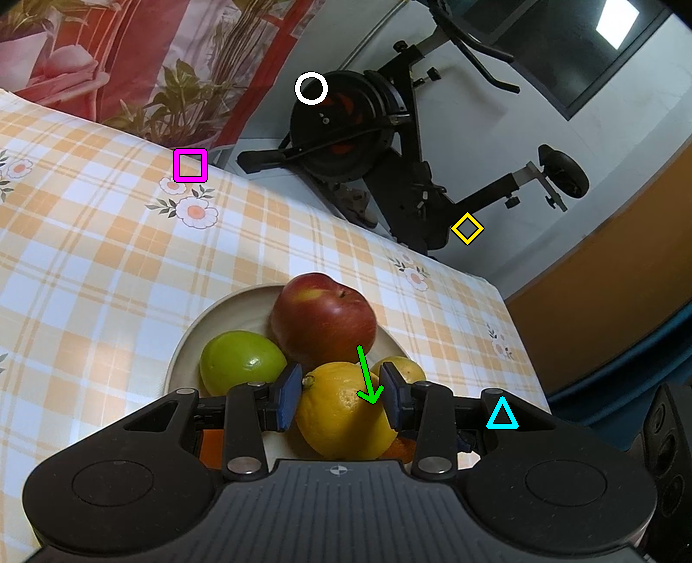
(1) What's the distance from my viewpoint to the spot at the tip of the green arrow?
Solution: 0.150 m
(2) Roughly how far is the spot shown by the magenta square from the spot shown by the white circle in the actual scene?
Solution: 1.114 m
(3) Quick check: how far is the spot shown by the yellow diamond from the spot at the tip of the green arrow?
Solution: 1.320 m
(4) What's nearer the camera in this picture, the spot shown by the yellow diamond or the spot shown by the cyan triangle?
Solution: the spot shown by the cyan triangle
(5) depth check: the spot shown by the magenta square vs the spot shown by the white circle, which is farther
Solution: the spot shown by the white circle
